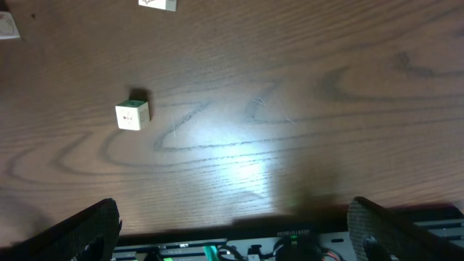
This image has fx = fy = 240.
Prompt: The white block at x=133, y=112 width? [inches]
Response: 1.5 inches

